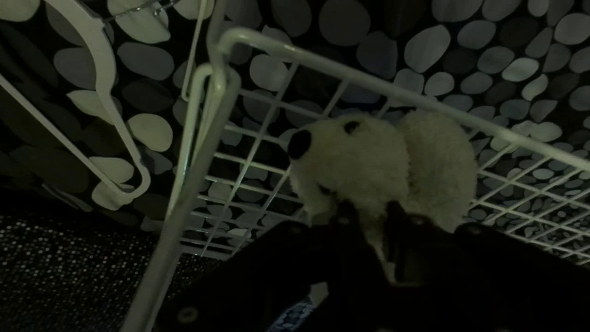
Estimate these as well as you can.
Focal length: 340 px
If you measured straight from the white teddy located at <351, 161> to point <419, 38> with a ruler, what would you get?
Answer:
Roughly 0.202 metres.
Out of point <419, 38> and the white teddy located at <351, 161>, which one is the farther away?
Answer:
Point <419, 38>.
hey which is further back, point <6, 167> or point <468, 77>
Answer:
Point <6, 167>.
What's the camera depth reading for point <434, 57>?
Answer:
Roughly 0.315 metres.
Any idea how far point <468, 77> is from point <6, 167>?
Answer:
Roughly 0.582 metres.
